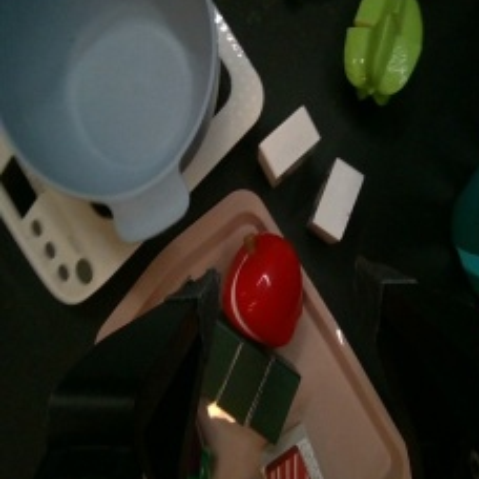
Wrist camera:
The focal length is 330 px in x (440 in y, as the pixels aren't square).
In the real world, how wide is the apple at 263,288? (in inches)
To fit around the apple at 263,288, the fingers should spread 1.9 in.
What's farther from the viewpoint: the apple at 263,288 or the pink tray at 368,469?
Of the apple at 263,288 and the pink tray at 368,469, the one farther from the camera is the pink tray.
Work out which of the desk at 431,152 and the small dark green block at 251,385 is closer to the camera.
Depth-wise, of the desk at 431,152 and the small dark green block at 251,385, the nearer is the small dark green block.
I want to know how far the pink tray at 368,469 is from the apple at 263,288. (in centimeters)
Between the pink tray at 368,469 and the apple at 263,288, the distance is 13.4 cm.
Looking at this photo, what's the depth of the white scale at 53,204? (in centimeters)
In this image, the depth of the white scale at 53,204 is roughly 22.9 cm.
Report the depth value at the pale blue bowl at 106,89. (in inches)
The pale blue bowl at 106,89 is at a depth of 8.3 in.
